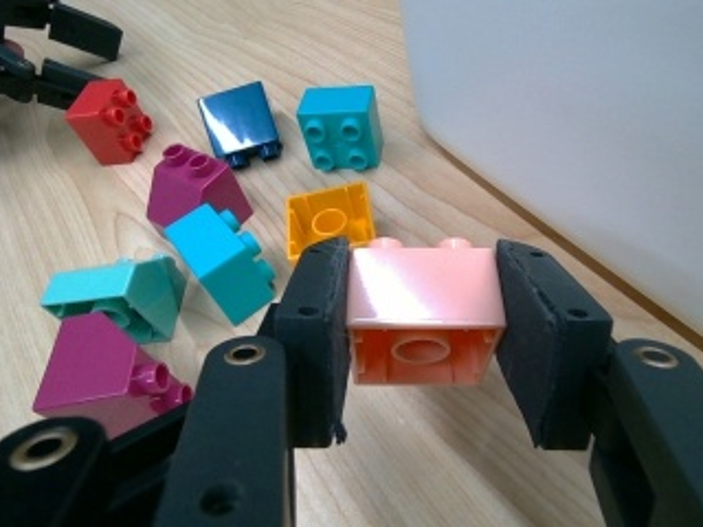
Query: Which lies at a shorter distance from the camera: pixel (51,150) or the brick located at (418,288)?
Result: Closer: the brick located at (418,288)
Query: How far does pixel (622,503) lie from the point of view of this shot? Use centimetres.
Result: Somewhere near 6.2 cm.
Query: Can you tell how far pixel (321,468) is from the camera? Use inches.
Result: 5.7 in or so.
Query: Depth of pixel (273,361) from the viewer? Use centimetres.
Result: Somewhere near 7.0 cm.
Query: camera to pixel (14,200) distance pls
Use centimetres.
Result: Roughly 26.3 cm from the viewpoint.
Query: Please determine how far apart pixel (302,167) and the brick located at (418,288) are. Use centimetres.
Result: My estimate is 14.8 cm.
